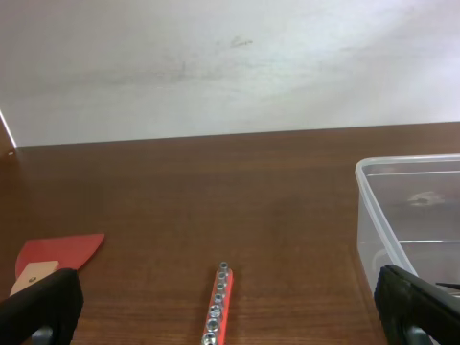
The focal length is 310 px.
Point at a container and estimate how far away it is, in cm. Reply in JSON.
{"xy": [448, 211], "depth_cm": 31.5}
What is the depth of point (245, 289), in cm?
29.8
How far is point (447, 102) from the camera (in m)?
0.58
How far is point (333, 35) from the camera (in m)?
0.54
